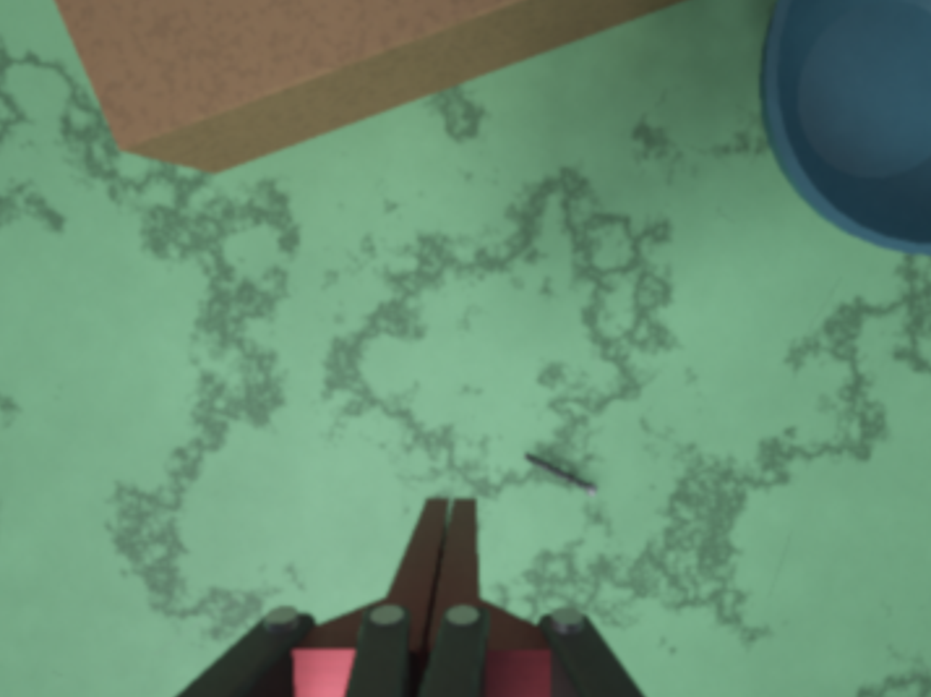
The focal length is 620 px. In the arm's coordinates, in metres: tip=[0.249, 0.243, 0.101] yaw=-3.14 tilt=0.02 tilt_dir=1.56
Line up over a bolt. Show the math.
Bolt: pixel (561, 473)
Where the gripper would land: (466, 437)
Offset right in the image: about 0.032 m
Offset up in the image: about -0.011 m
Image right, in the arm's axes = (cos(yaw), sin(yaw)) = (cos(-3.14), sin(-3.14)) = (-1.000, -0.002)
Image up, in the arm's axes = (-sin(yaw), cos(yaw)) = (0.002, -1.000)
Move = offset right * image right + offset up * image up = 0.032 * (-1.000, -0.002) + (-0.011) * (0.002, -1.000) = (-0.032, 0.011) m
Goal = tip + move = (0.249, 0.243) + (-0.032, 0.011) = (0.217, 0.254) m
Distance to move = sqrt((-0.032)^2 + 0.011^2) = 0.034 m
Lined up before the move (within 0.02 m)? 0.034 >= 0.02, so no
